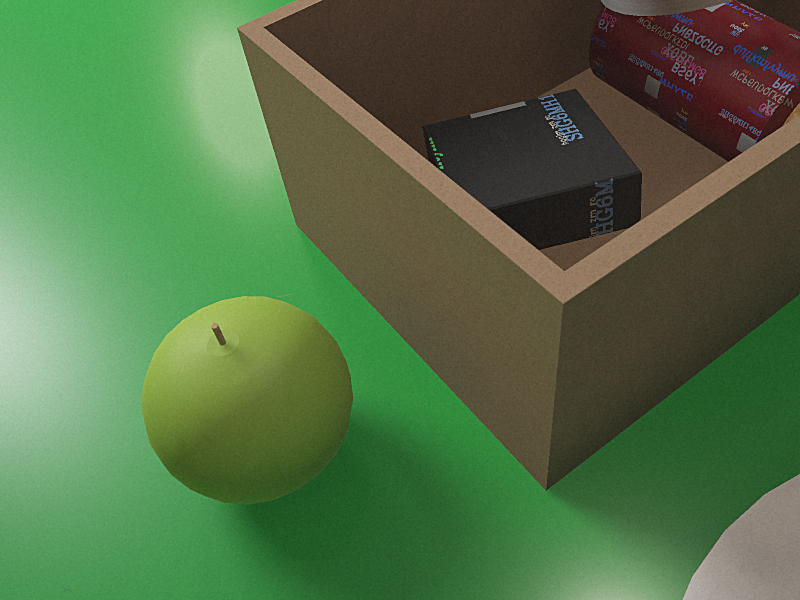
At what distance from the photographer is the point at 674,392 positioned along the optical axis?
32.7cm

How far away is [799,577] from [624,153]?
0.171m

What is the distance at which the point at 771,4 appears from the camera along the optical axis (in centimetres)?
43.9

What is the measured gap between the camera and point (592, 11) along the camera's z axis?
444mm

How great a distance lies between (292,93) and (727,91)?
0.197 meters

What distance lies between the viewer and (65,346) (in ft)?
1.249

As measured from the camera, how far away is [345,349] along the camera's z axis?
0.361m

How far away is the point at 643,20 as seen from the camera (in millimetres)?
374

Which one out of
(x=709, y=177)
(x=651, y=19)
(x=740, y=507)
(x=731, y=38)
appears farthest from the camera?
(x=651, y=19)

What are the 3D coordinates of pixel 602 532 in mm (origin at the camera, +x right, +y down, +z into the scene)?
(78, 89, 292)

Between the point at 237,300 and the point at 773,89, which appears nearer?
the point at 237,300

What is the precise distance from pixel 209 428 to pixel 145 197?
22.6cm

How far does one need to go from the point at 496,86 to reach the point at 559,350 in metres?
0.245

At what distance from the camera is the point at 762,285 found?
1.020 ft

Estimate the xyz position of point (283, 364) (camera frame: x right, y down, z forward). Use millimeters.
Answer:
(-42, 23, 272)

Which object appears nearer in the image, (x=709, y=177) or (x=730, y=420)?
(x=709, y=177)

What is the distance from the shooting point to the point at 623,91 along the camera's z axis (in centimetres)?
40.4
